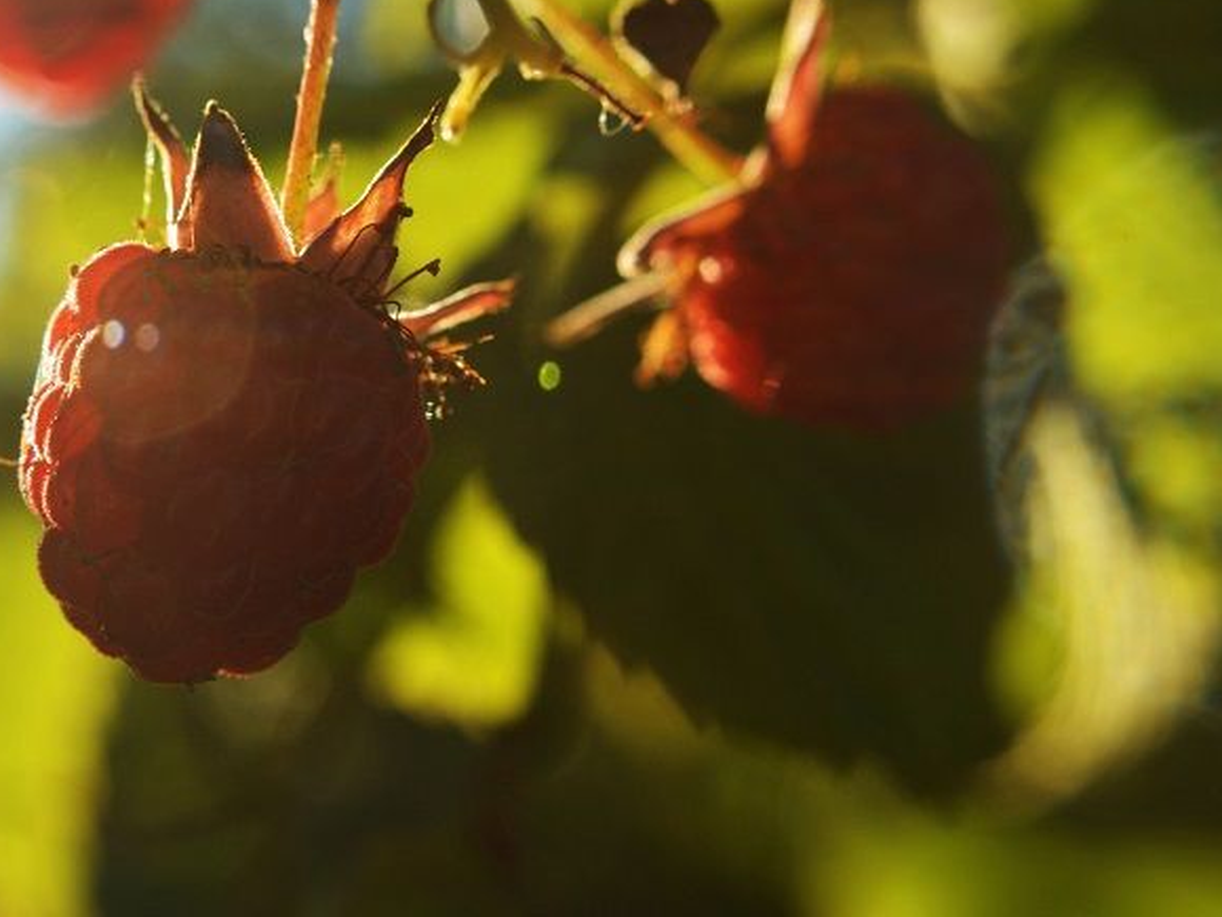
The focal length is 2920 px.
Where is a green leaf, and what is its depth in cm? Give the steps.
Pixel: (757, 551)
Opposite edges: (483, 369), (1006, 728)
Span in pixels = sqrt((1006 - 483)**2 + (728 - 369)**2) = 634 px
Physical span ~ 3.8 cm
Depth = focal length * physical span / span in pixels = 2920 * 3.8 / 634 = 17.5 cm
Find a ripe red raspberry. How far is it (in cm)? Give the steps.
Pixel: (230, 418)
Opposite edges: (142, 675), (424, 127)
Span in pixels = sqrt((424 - 142)**2 + (675 - 127)**2) = 616 px
Physical span ~ 2.5 cm
Depth = focal length * physical span / span in pixels = 2920 * 2.5 / 616 = 11.9 cm
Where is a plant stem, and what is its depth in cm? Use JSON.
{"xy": [312, 81], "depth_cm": 12.0}
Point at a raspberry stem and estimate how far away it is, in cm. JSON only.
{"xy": [633, 87], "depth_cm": 13.0}
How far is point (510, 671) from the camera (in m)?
0.190
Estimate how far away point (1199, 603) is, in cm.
18.9
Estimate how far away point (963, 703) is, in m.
0.179
